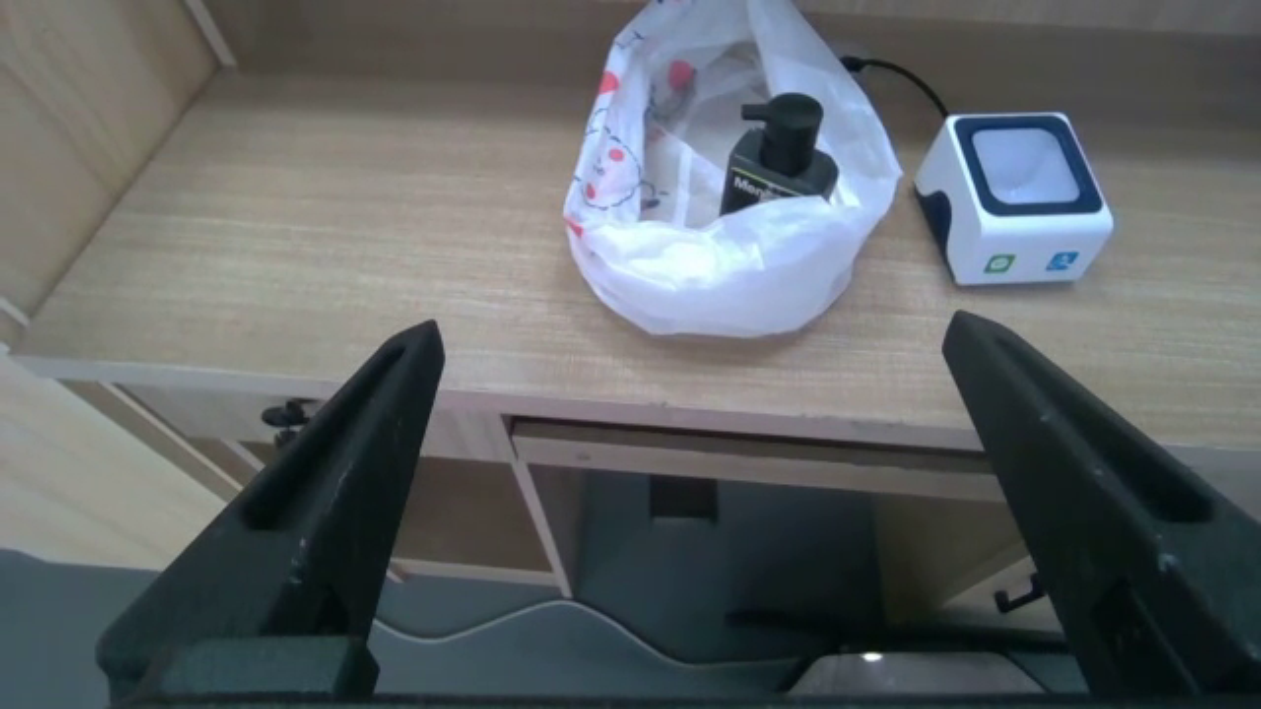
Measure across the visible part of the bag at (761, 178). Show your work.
Physical size ~ 20.7 cm
Edges: (586, 128), (883, 213)
Size in the image = sqrt((883 - 586)**2 + (213 - 128)**2) = 309 px
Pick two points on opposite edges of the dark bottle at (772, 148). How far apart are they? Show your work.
Physical size ~ 5.3 cm
Edges: (765, 104), (780, 196)
Size in the image = sqrt((780 - 765)**2 + (196 - 104)**2) = 93 px
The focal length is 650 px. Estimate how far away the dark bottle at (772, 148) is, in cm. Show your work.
Depth = focal length * physical size / size in the image = 650 * 5.3 / 93 = 37.0 cm
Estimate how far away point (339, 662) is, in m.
0.064
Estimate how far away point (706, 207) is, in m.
0.498
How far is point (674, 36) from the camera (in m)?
0.529
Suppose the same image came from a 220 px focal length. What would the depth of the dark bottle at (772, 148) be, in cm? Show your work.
Depth = focal length * physical size / size in the image = 220 * 5.3 / 93 = 12.5 cm
